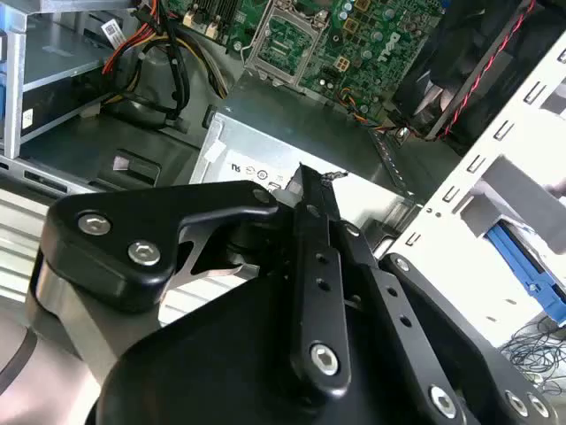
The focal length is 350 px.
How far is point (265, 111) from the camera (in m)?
0.244
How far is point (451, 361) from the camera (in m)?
0.088
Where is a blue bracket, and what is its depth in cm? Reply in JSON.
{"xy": [535, 279], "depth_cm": 30.6}
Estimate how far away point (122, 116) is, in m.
0.346
